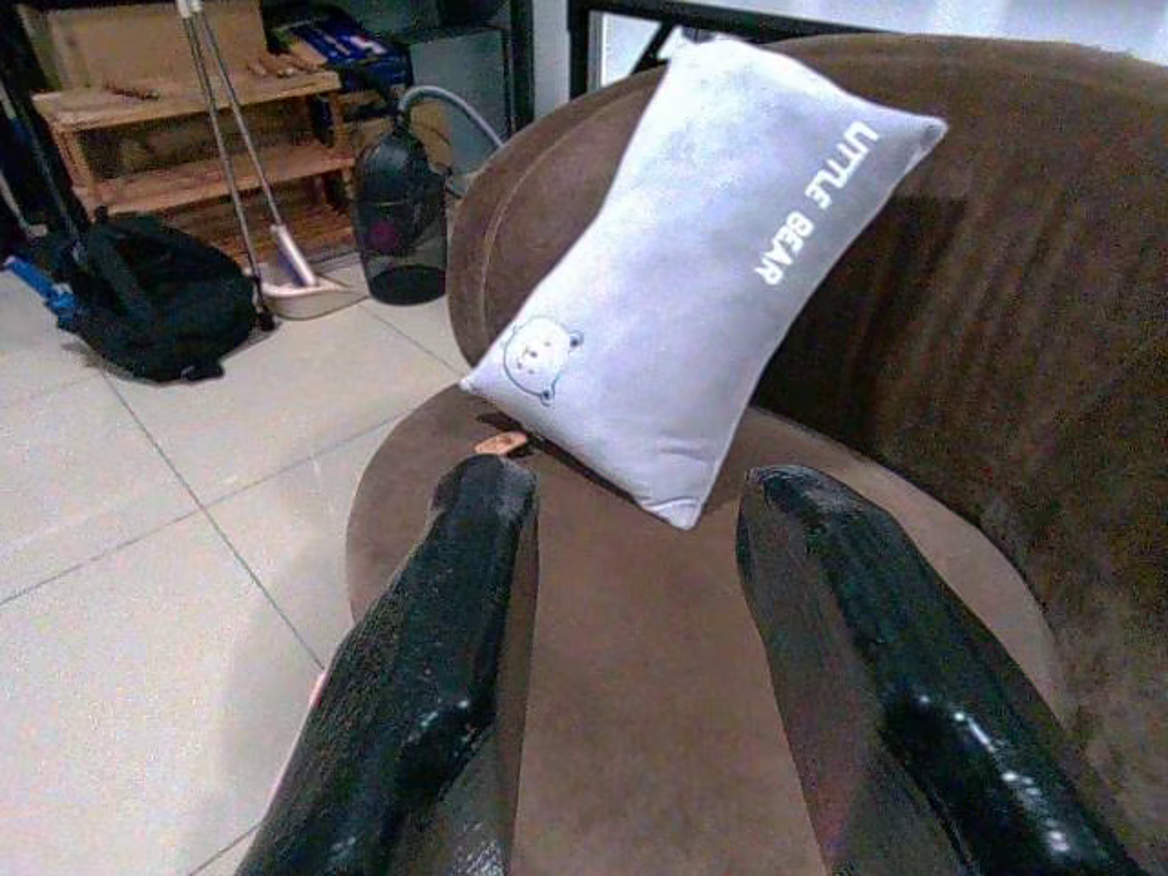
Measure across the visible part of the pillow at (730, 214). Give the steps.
Real size ≈ 38.7 cm
Edges: (577, 454), (820, 75)
Apparent size = sqrt((820 - 577)^2 + (454 - 75)^2) = 450 px
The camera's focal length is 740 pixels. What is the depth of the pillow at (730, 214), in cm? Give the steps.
Depth = focal length * real size / apparent size = 740 * 38.7 / 450 = 63.6 cm
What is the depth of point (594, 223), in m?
0.70
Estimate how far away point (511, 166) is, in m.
0.78
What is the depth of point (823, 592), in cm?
7.3
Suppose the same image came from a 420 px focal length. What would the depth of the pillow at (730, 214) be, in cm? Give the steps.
Depth = focal length * real size / apparent size = 420 * 38.7 / 450 = 36.1 cm
